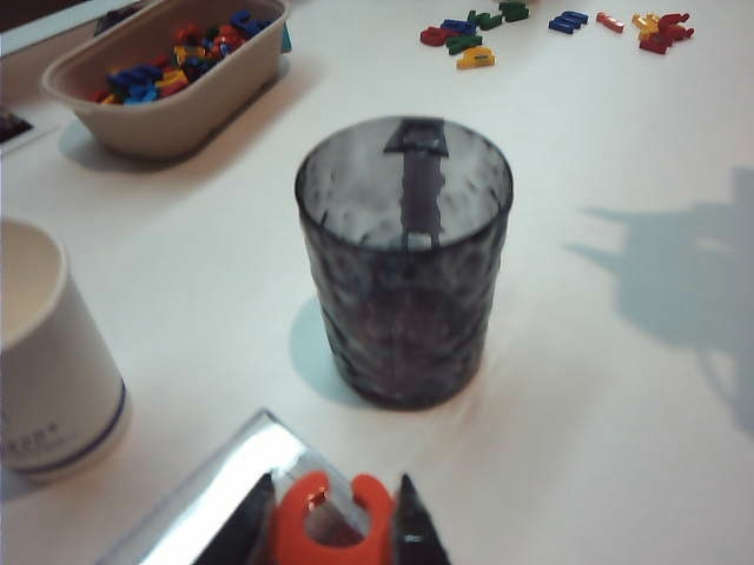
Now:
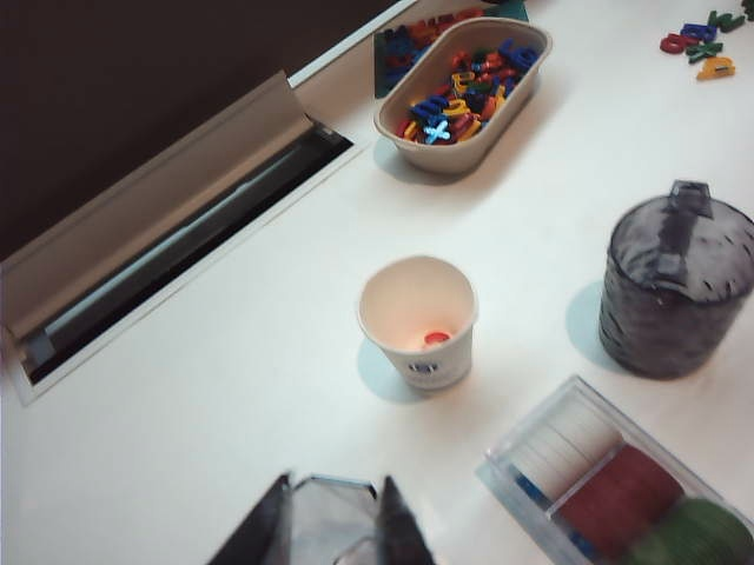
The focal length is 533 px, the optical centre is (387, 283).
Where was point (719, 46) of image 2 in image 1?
[478, 39]
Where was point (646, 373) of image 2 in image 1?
[391, 401]
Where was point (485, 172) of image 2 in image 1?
[208, 158]
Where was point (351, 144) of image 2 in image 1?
[30, 127]
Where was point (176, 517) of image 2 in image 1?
out of view
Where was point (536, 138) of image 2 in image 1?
[277, 122]
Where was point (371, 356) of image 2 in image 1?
out of view
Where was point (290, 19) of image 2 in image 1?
out of view
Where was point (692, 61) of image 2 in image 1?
[452, 52]
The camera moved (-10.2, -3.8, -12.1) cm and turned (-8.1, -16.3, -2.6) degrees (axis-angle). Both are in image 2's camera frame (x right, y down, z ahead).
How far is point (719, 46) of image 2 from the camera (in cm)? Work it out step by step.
Match in image 1: (478, 39)
Lens distortion: small
Without the rotation = (478, 39) rotated by (8.1, 16.3, 2.6) degrees = (679, -83)
Disparity in y = -83 - 46 = -129 px
Pixels from centre = -83 - 283 = -366 px
Depth = (focal length × move down - pixels from centre × move ahead) / disparity = (533 × (-3.8) - (-366) × (-12.1)) / (-129) = (-2025.4 - 4428.6) / (-129) = -6454 / (-129) = 50.0 cm
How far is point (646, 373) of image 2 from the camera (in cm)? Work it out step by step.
Match in image 1: (391, 401)
Lens distortion: small
Without the rotation = (391, 401) rotated by (8.1, 16.3, 2.6) degrees = (542, 330)
Disparity in x = 542 - 646 = -104 px
Pixels from centre = 542 - 387 = 155 px
Depth = (focal length × move right - pixels from centre × move ahead) / disparity = (533 × (-10.2) - 155 × (-12.1)) / (-104) = (-5436.6 - (-1875.5)) / (-104) = -3561.1 / (-104) = 34.2 cm
